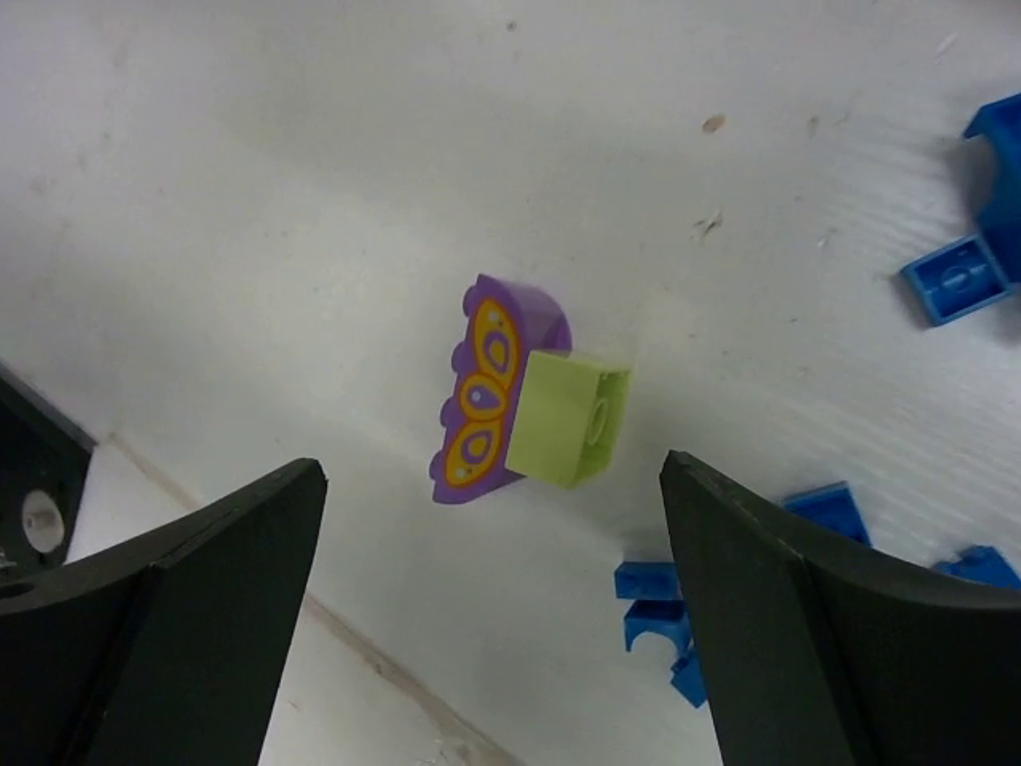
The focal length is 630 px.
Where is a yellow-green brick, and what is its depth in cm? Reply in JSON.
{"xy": [568, 418], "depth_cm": 15.6}
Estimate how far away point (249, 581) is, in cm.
10.8
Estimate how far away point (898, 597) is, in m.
0.063
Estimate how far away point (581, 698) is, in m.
0.192
